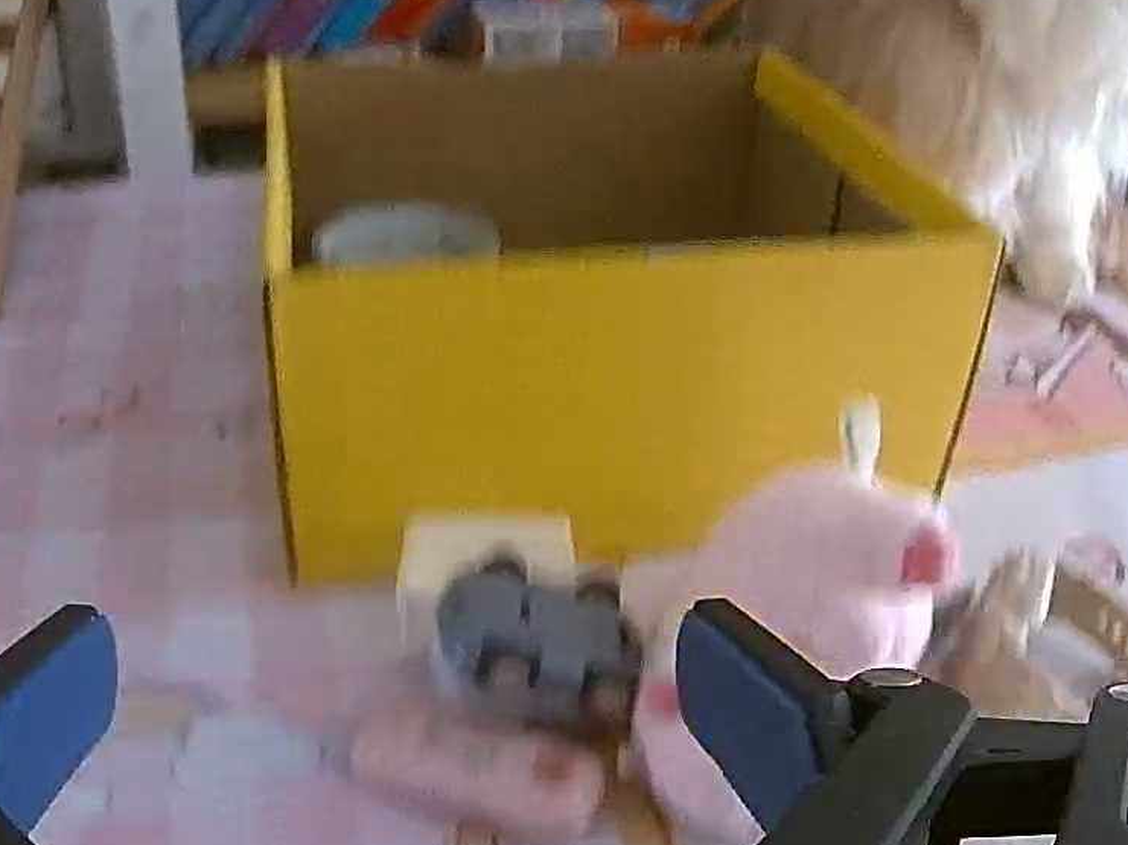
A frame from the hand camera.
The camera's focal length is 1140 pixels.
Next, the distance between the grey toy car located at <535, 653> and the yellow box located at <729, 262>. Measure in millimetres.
127 millimetres

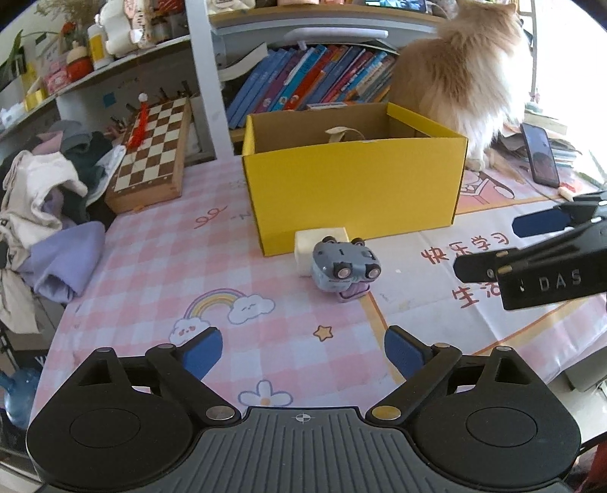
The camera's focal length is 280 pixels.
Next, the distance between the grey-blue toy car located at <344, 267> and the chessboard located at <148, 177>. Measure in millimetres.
395 millimetres

